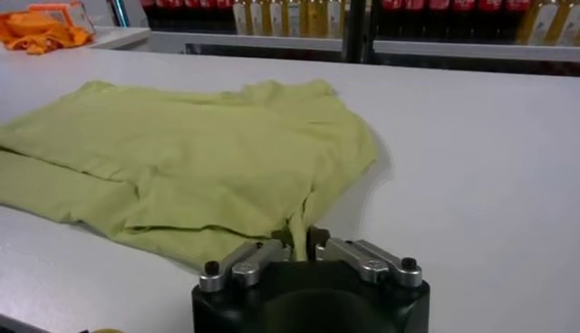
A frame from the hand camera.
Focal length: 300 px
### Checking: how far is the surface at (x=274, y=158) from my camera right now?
approx. 13.2in

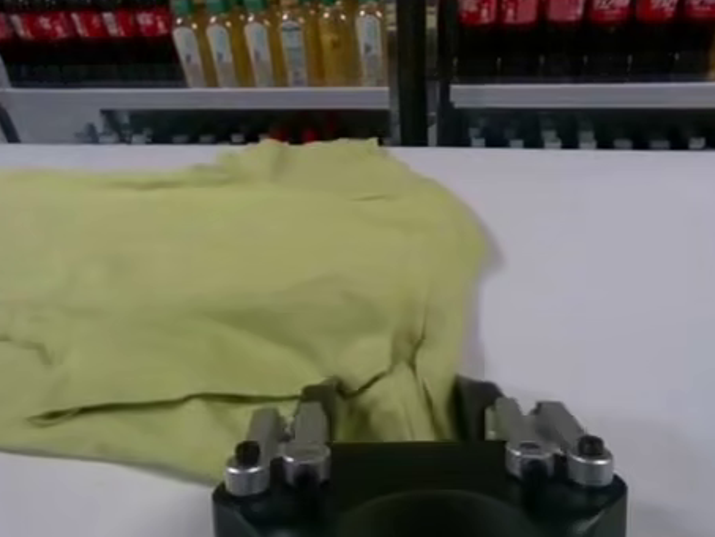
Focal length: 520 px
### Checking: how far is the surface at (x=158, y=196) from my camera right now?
approx. 17.4in

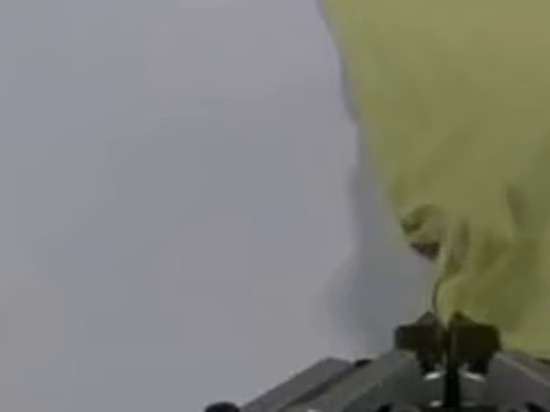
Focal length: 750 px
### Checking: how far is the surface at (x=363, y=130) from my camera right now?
approx. 12.6in

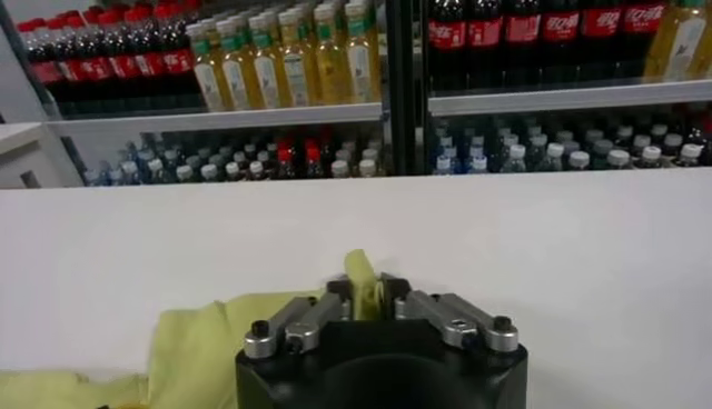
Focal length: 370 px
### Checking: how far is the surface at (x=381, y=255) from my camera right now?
approx. 10.0in

